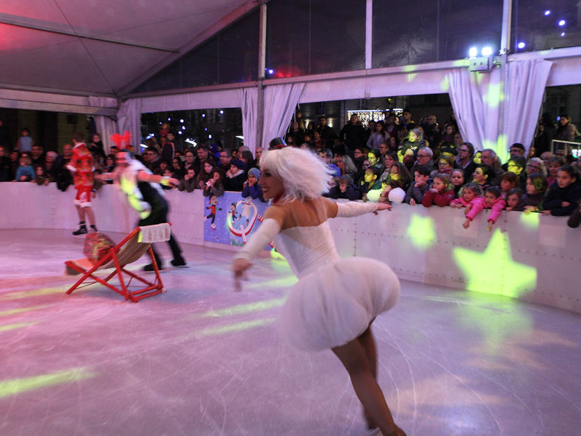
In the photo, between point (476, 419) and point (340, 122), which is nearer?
point (476, 419)

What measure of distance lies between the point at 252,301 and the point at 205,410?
2625 mm

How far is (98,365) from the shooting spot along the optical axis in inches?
158

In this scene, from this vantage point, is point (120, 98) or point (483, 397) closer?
point (483, 397)

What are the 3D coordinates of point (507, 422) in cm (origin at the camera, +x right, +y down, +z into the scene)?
(129, 122, 315)

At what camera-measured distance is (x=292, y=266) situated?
2.91m

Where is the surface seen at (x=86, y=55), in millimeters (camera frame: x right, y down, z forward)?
(-4791, -3831, 12433)

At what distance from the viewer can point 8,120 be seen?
1690cm

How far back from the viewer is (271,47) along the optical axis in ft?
38.4

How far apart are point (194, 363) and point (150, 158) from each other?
8.61m

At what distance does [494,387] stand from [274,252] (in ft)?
17.0

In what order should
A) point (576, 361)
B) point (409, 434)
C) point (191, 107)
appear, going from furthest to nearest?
point (191, 107), point (576, 361), point (409, 434)

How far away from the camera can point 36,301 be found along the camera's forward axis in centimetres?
586

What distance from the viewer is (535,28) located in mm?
8334

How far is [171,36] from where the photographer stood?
12439 mm

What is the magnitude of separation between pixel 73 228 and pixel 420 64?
325 inches

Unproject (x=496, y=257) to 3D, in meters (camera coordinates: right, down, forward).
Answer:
(2.41, 0.46, 6.19)

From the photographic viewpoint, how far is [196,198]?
9829 millimetres

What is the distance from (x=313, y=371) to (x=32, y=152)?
11435 mm

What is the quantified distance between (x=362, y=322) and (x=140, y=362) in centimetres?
235

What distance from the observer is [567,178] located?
18.4ft

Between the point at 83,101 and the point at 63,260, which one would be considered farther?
the point at 83,101

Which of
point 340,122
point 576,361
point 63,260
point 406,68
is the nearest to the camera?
point 576,361
